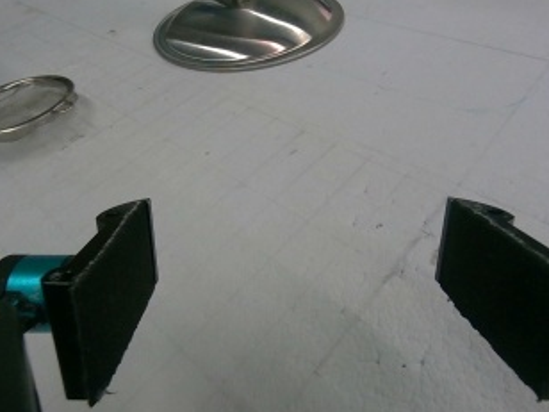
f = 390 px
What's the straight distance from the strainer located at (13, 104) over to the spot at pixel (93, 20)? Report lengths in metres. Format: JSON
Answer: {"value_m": 0.131}
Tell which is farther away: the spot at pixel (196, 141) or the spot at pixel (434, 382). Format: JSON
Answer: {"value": "spot at pixel (196, 141)"}
